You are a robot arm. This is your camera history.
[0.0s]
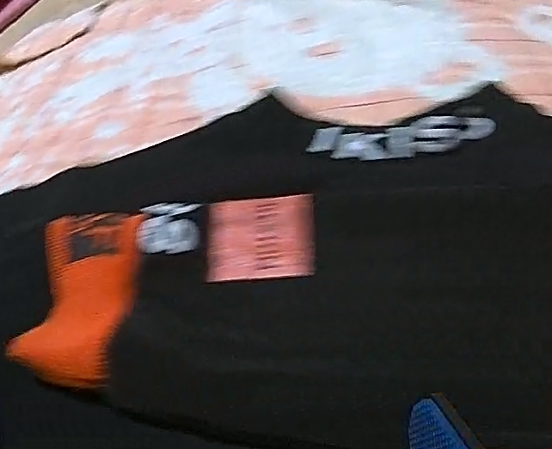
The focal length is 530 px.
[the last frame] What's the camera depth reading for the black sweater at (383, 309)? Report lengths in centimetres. 20.4 cm or so.
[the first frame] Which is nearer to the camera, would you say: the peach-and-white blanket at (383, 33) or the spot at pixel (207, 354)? The spot at pixel (207, 354) is in front.
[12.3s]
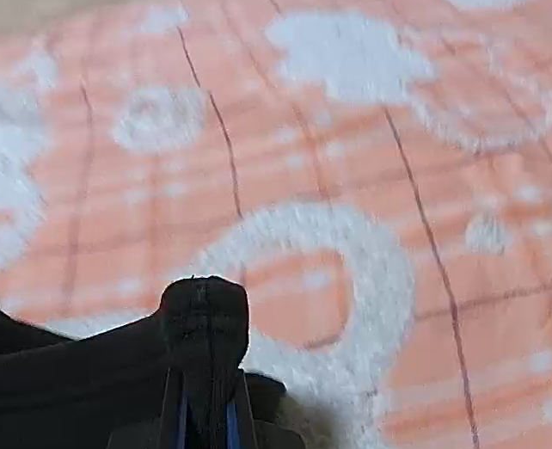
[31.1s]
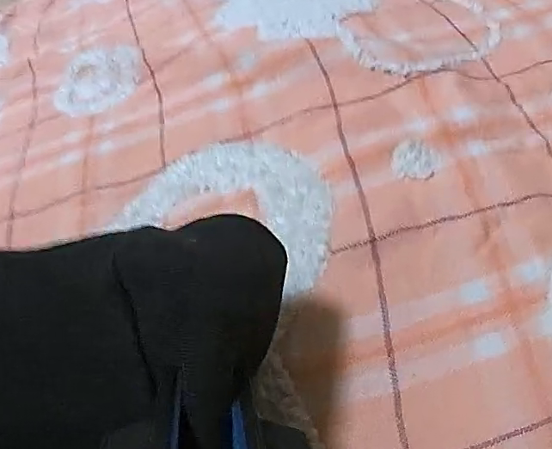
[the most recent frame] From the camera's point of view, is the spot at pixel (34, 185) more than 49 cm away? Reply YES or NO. NO
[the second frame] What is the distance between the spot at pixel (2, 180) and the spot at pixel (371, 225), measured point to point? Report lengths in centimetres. 22.1 cm
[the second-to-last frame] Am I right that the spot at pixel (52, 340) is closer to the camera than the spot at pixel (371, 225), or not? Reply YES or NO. YES
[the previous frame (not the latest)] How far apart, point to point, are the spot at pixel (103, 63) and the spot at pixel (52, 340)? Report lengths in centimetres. I get 26.2 cm.
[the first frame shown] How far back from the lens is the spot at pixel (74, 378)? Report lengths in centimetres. It's about 19.6 cm away.
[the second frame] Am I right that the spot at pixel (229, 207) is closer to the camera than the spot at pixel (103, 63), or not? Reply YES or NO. YES
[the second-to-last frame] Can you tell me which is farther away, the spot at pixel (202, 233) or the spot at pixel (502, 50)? It's the spot at pixel (502, 50).
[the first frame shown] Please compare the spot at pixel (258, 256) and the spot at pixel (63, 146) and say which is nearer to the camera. The spot at pixel (258, 256) is closer.
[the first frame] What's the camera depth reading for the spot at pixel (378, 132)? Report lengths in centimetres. That's 27.6 cm.
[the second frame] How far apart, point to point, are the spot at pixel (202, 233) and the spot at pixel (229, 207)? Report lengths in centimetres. Approximately 1.8 cm.
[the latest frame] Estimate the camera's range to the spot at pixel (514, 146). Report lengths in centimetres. Depth: 18.7 cm.
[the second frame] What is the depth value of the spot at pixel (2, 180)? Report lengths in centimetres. The camera is 29.2 cm from the spot at pixel (2, 180).
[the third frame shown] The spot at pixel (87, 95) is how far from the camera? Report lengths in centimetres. Maybe 28.6 cm.
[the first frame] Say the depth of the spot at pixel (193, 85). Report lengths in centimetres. The depth is 38.4 cm.
